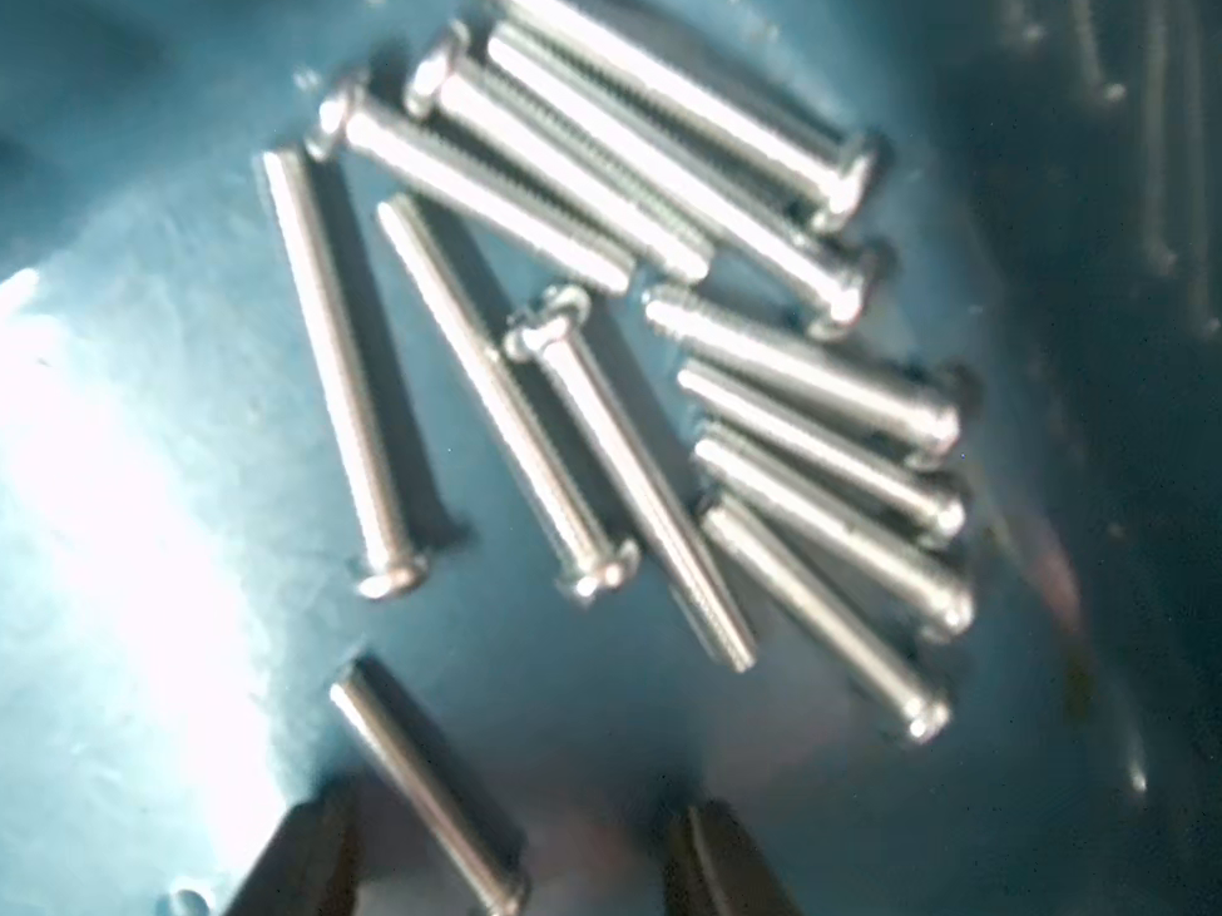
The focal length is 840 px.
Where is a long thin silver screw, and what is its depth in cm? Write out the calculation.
Position in the image: (395, 559)
Opposite edges: (295, 150), (397, 594)
Apparent size = sqrt((397 - 295)^2 + (594 - 150)^2) = 456 px
True size ≈ 4.4 cm
Distance from the camera = focal length * true size / apparent size = 840 * 4.4 / 456 = 8.1 cm
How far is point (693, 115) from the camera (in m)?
0.083
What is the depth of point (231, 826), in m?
0.098
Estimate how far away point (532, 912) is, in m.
0.101
